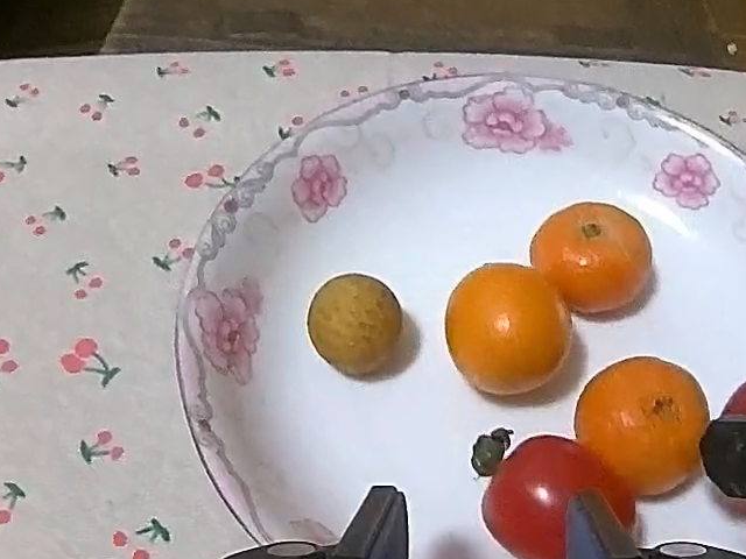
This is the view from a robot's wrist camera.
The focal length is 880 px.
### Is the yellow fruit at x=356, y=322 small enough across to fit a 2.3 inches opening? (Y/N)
Y

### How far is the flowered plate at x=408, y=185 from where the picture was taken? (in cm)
27.1 centimeters

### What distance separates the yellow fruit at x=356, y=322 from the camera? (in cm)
22.2 centimeters

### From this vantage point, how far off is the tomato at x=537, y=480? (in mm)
196 millimeters

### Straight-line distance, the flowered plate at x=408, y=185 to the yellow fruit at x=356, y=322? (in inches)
2.6 inches

